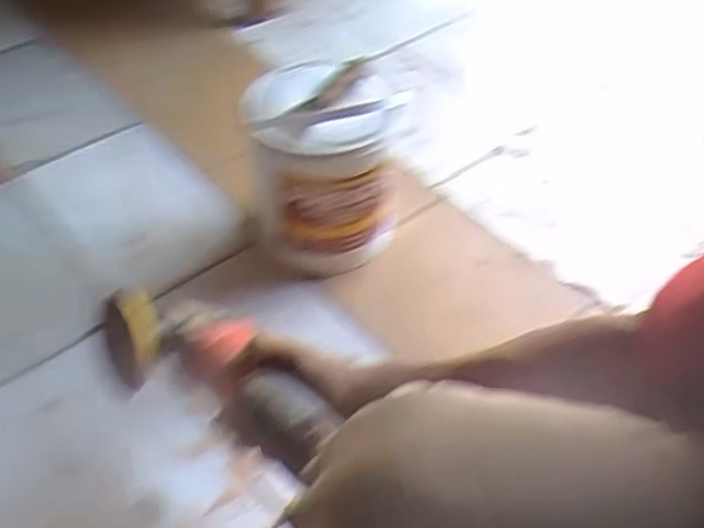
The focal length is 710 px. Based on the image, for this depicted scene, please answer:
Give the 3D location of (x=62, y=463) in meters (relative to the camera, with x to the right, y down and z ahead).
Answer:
(-0.287, 0.198, 0.695)

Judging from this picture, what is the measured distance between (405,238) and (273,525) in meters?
0.401

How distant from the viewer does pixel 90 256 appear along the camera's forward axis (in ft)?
3.035

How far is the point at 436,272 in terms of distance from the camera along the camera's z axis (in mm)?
894

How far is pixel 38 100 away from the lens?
0.963 meters

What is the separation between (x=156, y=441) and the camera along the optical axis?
0.711 meters

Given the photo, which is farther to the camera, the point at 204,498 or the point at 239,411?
the point at 204,498

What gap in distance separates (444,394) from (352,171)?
1.495 ft

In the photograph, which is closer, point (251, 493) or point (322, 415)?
point (322, 415)

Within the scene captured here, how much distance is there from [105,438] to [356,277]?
13.56 inches

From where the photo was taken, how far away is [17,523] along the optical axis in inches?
25.91

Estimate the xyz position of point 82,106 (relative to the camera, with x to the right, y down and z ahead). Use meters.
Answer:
(-0.374, -0.219, 0.977)

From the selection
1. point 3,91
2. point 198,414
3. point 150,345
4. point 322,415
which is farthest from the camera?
point 3,91

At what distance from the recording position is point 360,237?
2.811ft

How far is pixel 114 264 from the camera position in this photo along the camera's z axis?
0.941 metres

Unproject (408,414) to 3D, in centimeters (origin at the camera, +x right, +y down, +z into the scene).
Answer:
(2.8, 7.4, 34.7)

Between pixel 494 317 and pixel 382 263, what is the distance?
15.2cm

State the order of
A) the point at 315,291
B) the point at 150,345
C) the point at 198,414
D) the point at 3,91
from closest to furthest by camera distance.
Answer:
the point at 150,345 → the point at 198,414 → the point at 315,291 → the point at 3,91

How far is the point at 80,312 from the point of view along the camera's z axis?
3.161ft

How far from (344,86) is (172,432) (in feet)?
1.443

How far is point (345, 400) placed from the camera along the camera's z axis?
575mm

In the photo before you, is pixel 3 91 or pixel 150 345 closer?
pixel 150 345

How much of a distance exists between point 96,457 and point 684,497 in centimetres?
54.9
